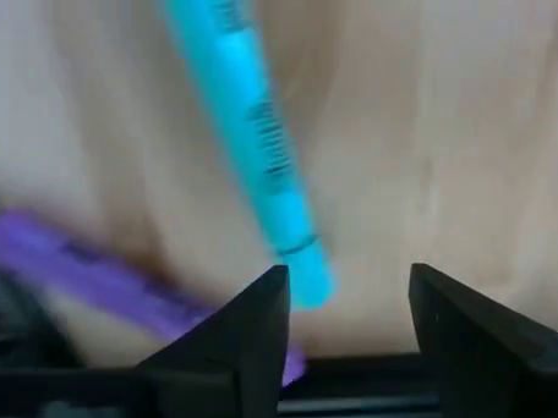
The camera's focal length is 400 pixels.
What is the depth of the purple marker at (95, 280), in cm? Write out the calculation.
Physical span ~ 1.8 cm
Opposite edges: (85, 302), (107, 258)
Span in the image = sqrt((107 - 85)**2 + (302 - 258)**2) = 49 px
Depth = focal length * physical span / span in the image = 400 * 1.8 / 49 = 14.7 cm
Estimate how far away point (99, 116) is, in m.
0.112
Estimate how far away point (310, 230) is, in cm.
12.3
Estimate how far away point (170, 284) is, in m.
0.146
